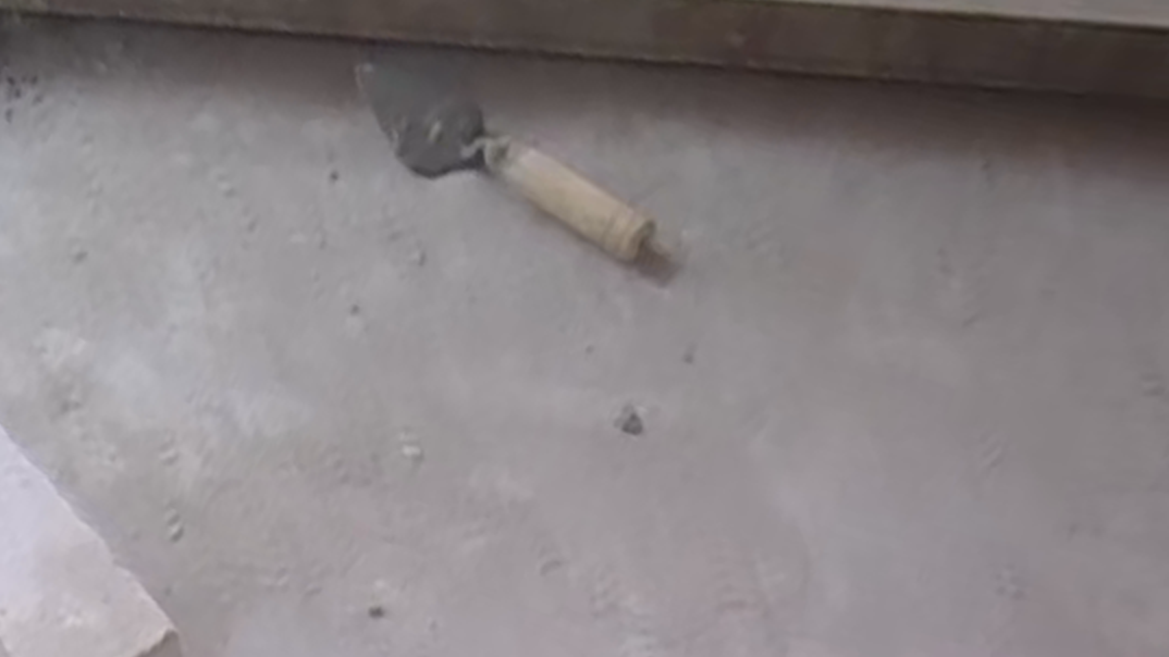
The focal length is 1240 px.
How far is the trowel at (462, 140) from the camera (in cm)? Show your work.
Edges: (358, 64), (632, 264)
Real size ≈ 22.8 cm
Size in pixels = sqrt((632 - 358)^2 + (264 - 64)^2) = 339 px
Distance from the camera = focal length * real size / size in pixels = 1240 * 22.8 / 339 = 83.4 cm
